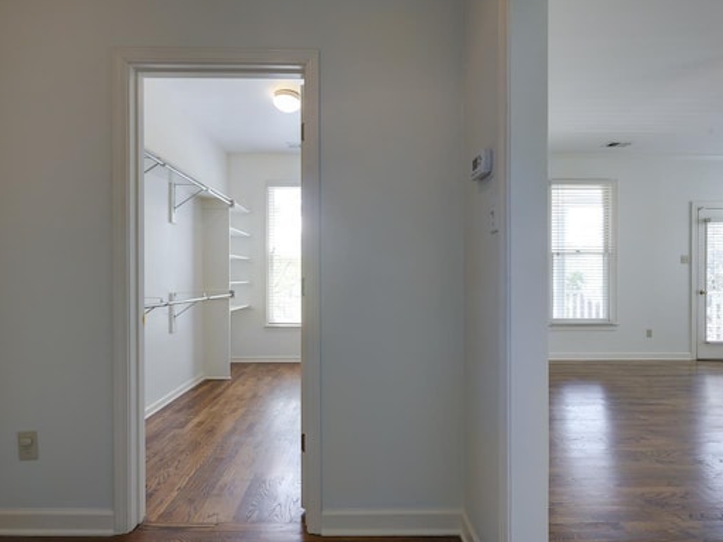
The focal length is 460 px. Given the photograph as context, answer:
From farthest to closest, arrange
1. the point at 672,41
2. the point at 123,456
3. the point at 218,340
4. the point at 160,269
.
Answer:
1. the point at 218,340
2. the point at 160,269
3. the point at 672,41
4. the point at 123,456

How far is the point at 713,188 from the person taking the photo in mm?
5993

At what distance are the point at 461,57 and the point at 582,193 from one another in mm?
4664

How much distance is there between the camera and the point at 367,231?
1.99m

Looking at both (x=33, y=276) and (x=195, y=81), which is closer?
(x=33, y=276)

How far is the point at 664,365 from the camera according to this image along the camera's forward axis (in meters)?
5.60

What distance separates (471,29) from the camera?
1855 mm

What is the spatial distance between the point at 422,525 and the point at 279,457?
1098mm

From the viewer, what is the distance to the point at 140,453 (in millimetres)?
1991

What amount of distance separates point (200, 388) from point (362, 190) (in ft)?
10.8

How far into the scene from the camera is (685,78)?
3.65 m

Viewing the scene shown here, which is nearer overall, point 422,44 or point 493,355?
point 493,355

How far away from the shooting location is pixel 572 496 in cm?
229

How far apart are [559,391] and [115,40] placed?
173 inches

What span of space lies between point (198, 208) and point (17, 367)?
292 centimetres

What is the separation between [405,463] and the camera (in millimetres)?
1952

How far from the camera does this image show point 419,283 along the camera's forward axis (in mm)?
1986

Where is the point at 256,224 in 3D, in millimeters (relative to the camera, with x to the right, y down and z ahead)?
(-1322, -585, 5762)

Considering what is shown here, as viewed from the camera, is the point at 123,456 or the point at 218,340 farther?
the point at 218,340

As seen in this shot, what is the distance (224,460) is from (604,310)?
5.19 metres

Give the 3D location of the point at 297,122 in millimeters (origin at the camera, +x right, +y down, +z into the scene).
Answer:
(-629, -1464, 4535)

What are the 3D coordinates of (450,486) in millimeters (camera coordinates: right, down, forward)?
(383, 925, 1941)

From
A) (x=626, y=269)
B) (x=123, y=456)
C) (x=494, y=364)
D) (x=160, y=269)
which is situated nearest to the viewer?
(x=494, y=364)
